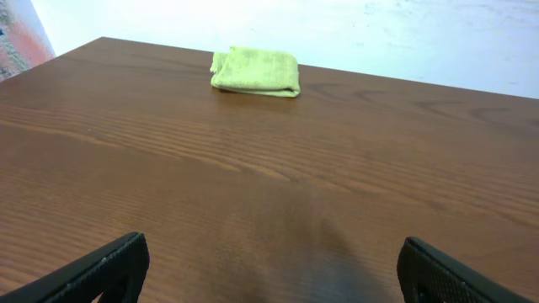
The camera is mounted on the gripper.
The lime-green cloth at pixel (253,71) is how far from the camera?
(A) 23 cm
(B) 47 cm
(B)
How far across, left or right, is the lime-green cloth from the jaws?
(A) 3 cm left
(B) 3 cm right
(A)
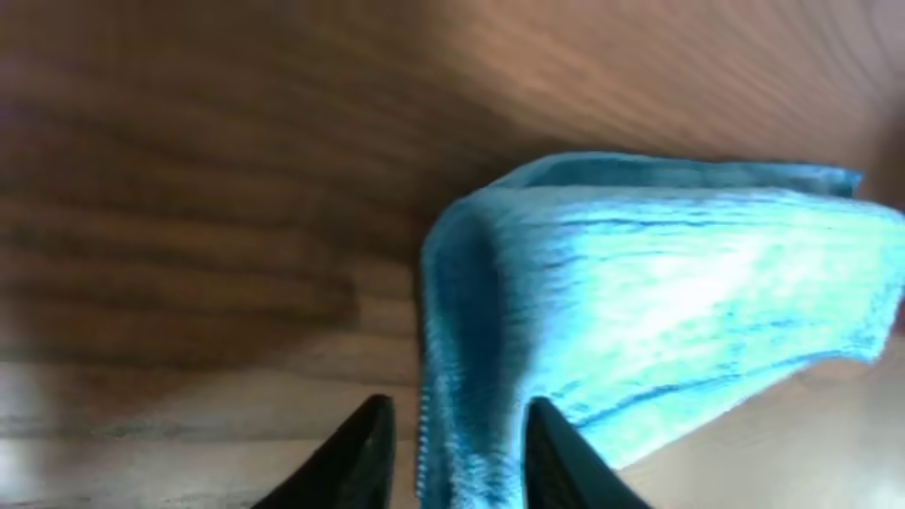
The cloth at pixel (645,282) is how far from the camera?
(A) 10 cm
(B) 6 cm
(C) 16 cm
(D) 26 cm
(C)
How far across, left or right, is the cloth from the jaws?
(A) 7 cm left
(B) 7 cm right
(B)
